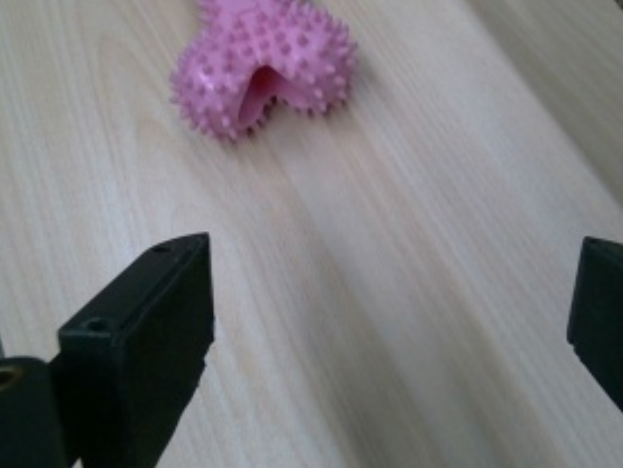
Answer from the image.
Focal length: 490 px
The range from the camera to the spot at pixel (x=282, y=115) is 17.0cm.
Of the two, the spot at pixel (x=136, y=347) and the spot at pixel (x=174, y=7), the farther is the spot at pixel (x=174, y=7).
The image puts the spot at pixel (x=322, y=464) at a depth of 13.6cm.
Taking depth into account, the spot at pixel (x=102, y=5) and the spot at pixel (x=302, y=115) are 9.9cm apart.
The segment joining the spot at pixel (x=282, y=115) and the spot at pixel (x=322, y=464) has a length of 11.1cm.
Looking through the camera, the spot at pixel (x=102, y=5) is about 19.8cm away.
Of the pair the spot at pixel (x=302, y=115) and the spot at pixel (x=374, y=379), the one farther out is the spot at pixel (x=302, y=115).
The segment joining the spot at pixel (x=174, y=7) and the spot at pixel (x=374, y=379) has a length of 15.7cm.
